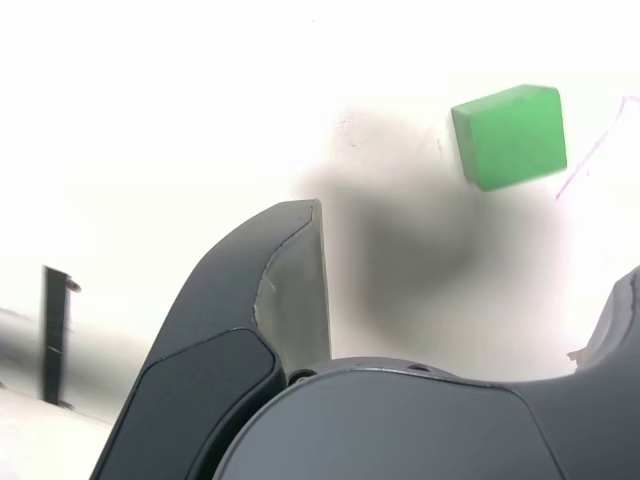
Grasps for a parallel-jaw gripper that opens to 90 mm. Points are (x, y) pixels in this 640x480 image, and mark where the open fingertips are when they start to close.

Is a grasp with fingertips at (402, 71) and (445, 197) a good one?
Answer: No

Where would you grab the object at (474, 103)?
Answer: [[482, 63], [512, 194]]

